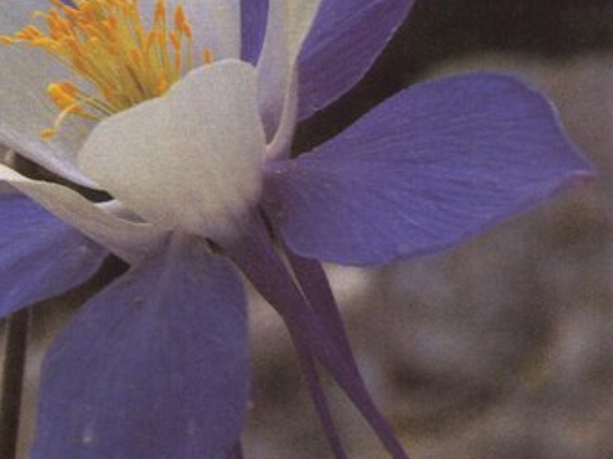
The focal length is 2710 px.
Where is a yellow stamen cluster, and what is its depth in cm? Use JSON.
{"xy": [110, 47], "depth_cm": 23.5}
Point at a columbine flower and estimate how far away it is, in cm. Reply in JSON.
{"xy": [182, 161], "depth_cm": 21.7}
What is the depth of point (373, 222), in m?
0.21
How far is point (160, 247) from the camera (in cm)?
22.7
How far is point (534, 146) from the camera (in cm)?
20.6
